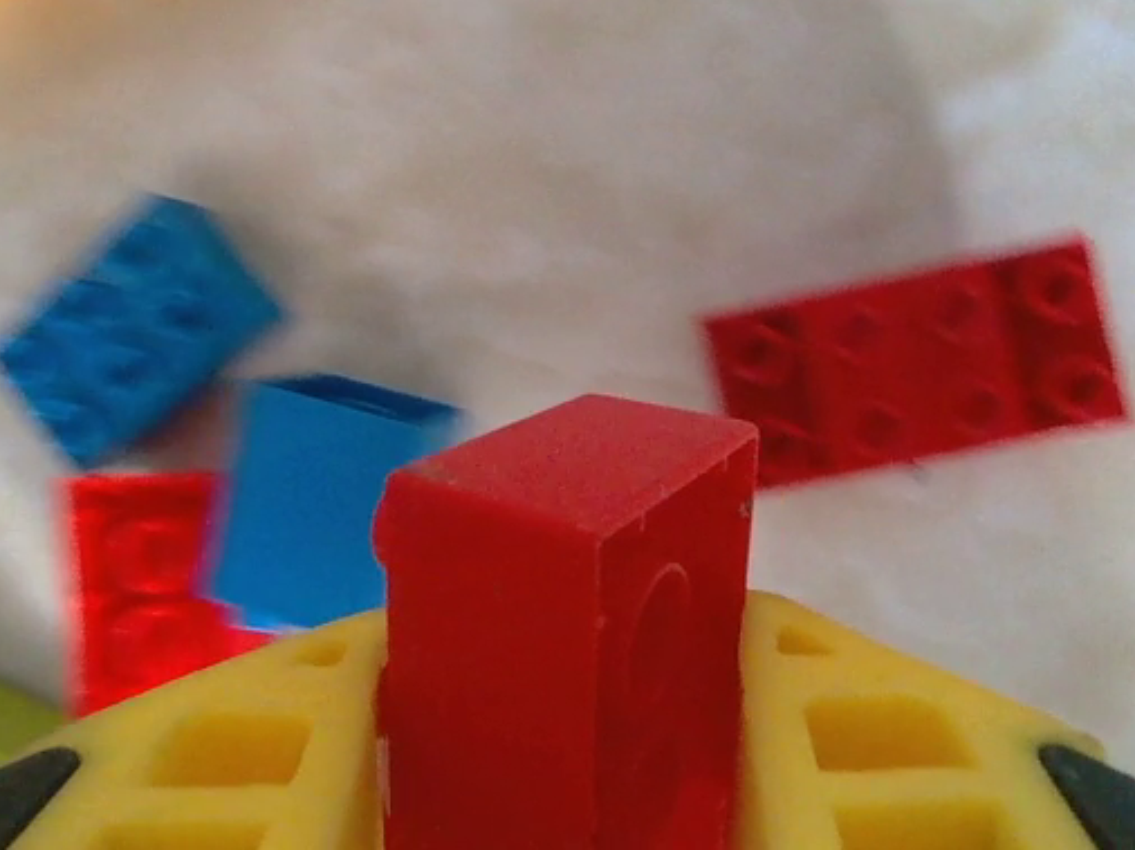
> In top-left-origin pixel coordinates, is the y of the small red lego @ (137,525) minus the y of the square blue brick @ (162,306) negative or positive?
positive
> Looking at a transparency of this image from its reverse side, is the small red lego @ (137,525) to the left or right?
right
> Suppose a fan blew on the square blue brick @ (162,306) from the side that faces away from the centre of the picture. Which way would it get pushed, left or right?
right
